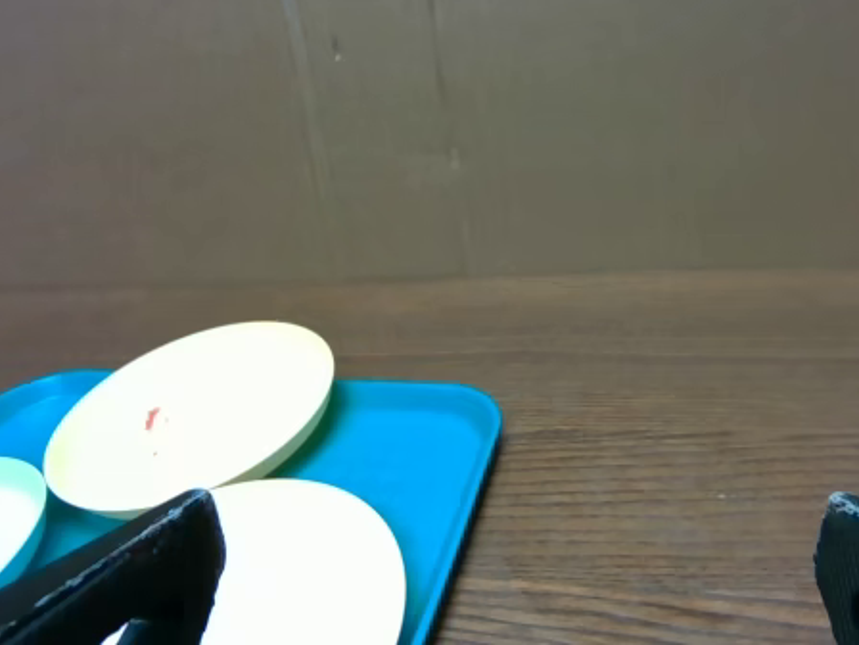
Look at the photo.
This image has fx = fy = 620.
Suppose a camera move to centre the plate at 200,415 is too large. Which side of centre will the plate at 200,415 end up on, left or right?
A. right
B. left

A.

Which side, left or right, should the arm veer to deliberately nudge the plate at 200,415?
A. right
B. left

B.

